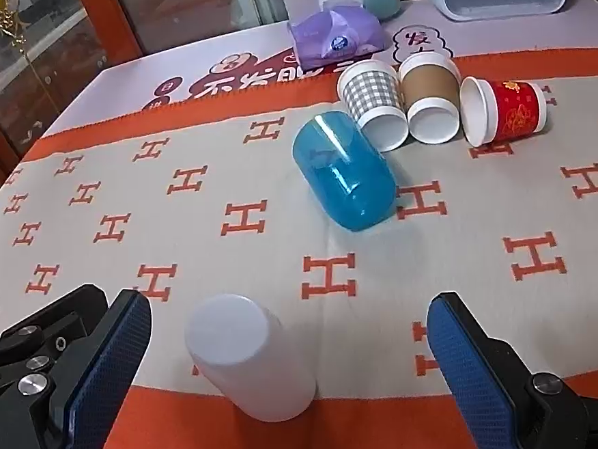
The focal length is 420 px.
Should I advise someone starting from the purple tissue pack seen at (336, 35) to search to the left in the image for the white cup seen at (237, 343)? yes
Sweeping your eyes across this photo in one direction, from which side, right or left, should you start so that the white cup seen at (237, 343) is seen before the purple tissue pack seen at (336, 35)? left
Suppose both were swapped for identical balls at the same spots. Which ball would appear tinier, the blue translucent cup seen at (347, 173) or the purple tissue pack seen at (336, 35)? the purple tissue pack
